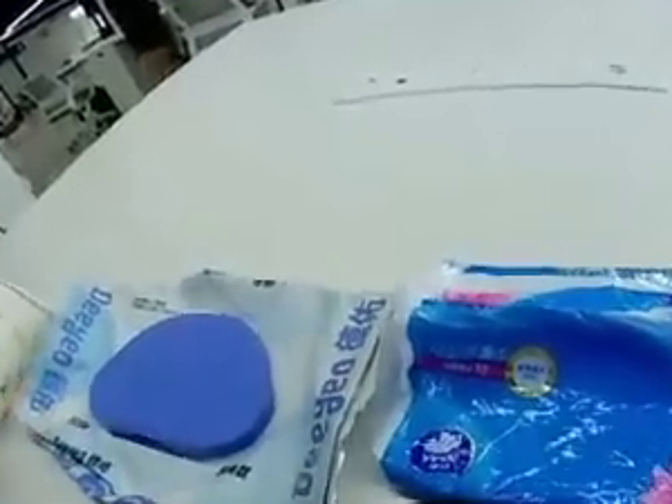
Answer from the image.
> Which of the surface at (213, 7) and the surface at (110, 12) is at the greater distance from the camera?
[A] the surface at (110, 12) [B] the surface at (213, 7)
A
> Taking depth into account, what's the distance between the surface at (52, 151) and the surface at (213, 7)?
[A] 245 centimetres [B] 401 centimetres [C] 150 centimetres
A
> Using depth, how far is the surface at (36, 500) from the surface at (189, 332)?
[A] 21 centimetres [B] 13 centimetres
B
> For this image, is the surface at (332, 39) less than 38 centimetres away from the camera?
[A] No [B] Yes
A
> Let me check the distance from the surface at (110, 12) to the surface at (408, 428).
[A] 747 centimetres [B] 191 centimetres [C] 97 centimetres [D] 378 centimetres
D
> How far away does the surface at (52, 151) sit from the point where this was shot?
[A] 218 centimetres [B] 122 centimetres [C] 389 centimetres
C
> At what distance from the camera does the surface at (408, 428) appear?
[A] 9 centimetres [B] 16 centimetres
B
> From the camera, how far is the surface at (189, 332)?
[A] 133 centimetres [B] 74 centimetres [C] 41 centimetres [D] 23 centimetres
D
